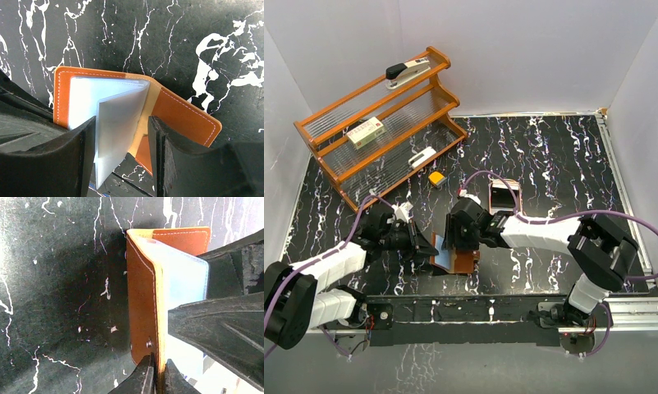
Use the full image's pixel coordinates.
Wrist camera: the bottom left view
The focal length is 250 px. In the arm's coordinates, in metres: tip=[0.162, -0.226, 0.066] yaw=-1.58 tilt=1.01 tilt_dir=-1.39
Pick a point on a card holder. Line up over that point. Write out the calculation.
Card holder: pixel (144, 302)
Going straight down, the gripper lands at: (94, 330)
Gap right in the picture ~ 0.003 m
Gap up in the picture ~ 0.037 m
Picture right, in the arm's axes = (cos(yaw), sin(yaw)) = (cos(-1.58), sin(-1.58)) = (-0.009, -1.000)
Picture up, in the arm's axes = (-sin(yaw), cos(yaw)) = (1.000, -0.009)
Move = gap right * picture right + gap up * picture up = 0.003 * (-0.009, -1.000) + 0.037 * (1.000, -0.009) = (0.037, -0.003) m
New position = tip + move = (0.162, -0.226) + (0.037, -0.003) = (0.199, -0.229) m
Distance to move = sqrt(0.037**2 + (-0.003)**2) = 0.037 m
Lined up to begin with (within 0.02 m)? 0.037 >= 0.02, so no
